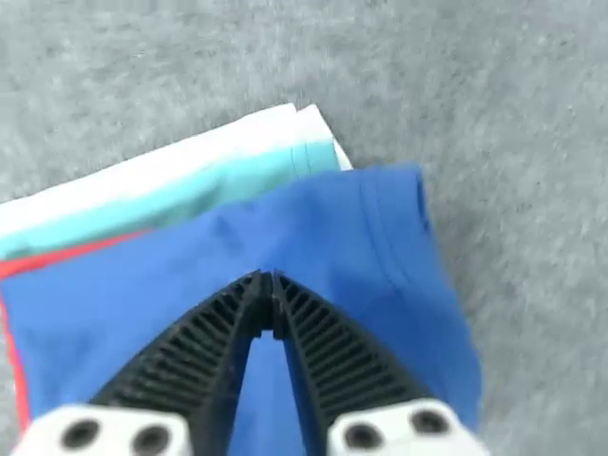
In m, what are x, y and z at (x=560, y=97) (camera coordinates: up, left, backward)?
(0.067, -0.139, -0.231)

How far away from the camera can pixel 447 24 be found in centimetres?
22.8

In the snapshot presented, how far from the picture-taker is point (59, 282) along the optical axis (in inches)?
7.70

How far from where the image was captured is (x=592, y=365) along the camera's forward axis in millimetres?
242

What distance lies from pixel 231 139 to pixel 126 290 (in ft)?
0.29

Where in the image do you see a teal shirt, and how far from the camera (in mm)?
(190, 198), 212 mm

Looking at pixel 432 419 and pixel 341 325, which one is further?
pixel 341 325

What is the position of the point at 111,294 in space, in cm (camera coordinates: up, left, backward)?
(-3.2, 8.4, -19.5)

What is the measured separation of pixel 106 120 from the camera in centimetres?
22.5

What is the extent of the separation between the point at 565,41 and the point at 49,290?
285mm

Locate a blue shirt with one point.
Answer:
(362, 248)

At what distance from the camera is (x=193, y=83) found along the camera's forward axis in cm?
22.6

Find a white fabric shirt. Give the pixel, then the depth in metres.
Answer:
(171, 160), 0.220 metres

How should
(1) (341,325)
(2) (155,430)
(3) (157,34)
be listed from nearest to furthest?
(2) (155,430) → (1) (341,325) → (3) (157,34)

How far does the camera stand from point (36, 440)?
0.07m

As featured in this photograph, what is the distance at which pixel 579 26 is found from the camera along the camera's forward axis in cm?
22.8

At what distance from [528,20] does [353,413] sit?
23.3 centimetres

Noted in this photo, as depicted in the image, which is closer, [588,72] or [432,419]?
[432,419]

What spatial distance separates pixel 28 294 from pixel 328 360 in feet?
0.53

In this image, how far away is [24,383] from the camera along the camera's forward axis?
0.19m
